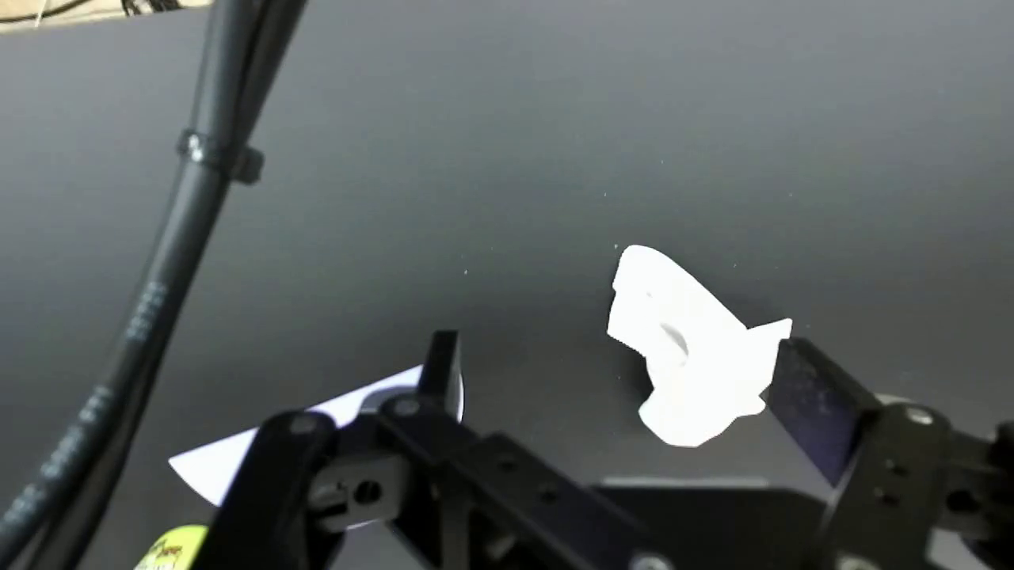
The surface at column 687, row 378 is 4.2 centimeters above the table.
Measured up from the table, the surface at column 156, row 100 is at 0.0 centimeters.
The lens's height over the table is 45.2 centimeters.
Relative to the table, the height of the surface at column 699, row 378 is 4.3 centimeters.
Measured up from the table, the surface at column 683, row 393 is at 4.2 centimeters.
